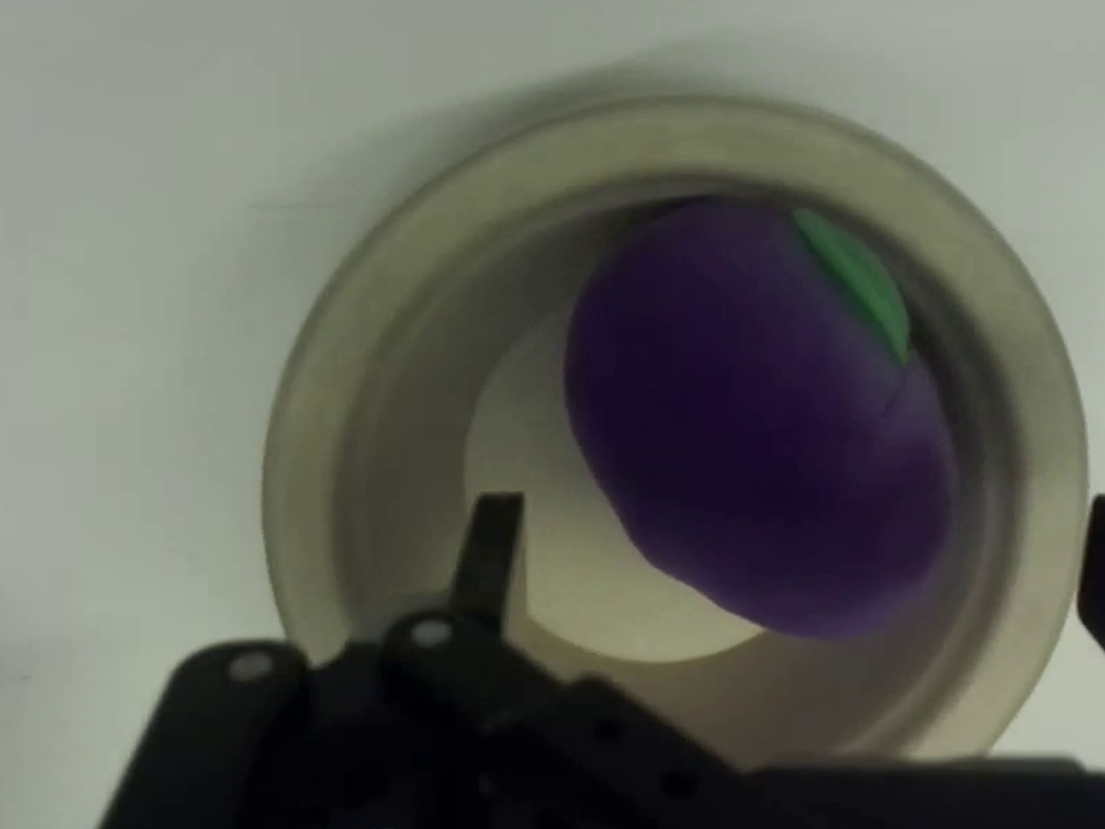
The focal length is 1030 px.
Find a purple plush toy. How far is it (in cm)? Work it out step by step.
Pixel: (750, 387)
Opposite edges: (674, 209), (845, 634)
Apparent span = √((845 - 674)² + (634 - 209)²) = 458 px
Real span ≈ 8.1 cm
Distance from the camera = focal length × real span / apparent span = 1030 × 8.1 / 458 = 18.2 cm
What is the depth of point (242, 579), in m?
0.233
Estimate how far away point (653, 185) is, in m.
0.186
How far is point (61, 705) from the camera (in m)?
0.237
